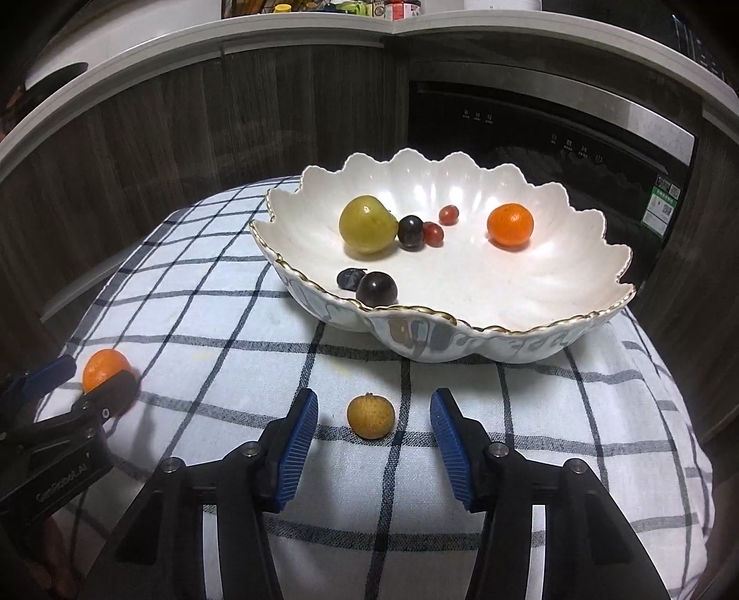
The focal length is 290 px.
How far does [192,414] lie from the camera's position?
139 millimetres

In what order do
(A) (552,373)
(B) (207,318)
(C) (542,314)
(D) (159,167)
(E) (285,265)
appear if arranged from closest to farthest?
(E) (285,265) < (A) (552,373) < (C) (542,314) < (B) (207,318) < (D) (159,167)

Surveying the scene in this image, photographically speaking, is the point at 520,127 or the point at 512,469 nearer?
the point at 512,469

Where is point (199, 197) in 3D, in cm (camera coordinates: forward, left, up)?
(45.0, 34.7, 24.2)

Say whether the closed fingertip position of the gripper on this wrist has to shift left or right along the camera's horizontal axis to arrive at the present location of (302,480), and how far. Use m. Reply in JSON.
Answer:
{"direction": "left", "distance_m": 0.035}

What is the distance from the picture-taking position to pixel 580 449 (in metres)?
0.12

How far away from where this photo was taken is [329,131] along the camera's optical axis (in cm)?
52.1

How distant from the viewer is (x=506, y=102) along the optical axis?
351 millimetres

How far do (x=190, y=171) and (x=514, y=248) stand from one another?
555 millimetres

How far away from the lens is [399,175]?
11.48 inches

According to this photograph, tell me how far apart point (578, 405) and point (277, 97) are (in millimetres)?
641

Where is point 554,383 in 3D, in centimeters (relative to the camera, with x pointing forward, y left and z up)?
(15.0, -11.5, -4.1)

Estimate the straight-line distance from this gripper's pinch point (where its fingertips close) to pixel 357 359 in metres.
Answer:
0.05

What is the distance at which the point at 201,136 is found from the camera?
0.37 m

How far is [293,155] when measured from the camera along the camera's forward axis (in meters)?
0.51

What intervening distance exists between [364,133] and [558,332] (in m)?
0.66

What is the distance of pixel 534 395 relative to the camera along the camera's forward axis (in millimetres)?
146

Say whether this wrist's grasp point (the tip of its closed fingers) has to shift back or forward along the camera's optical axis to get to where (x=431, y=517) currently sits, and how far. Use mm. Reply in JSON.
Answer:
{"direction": "back", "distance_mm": 25}

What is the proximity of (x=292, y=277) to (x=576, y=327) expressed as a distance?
12.1 centimetres

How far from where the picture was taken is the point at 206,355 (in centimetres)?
17.2

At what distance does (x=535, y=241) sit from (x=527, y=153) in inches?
10.92

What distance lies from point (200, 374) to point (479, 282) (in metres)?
0.21

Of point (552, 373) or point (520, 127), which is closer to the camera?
point (552, 373)

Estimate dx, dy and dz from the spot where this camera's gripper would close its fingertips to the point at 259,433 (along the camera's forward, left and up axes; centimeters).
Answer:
(0.6, 6.2, -2.5)

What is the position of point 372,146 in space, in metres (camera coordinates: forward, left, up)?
(0.604, 0.002, 0.425)

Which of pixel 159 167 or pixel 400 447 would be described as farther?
pixel 159 167

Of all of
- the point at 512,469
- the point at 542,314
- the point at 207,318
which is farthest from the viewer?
the point at 207,318
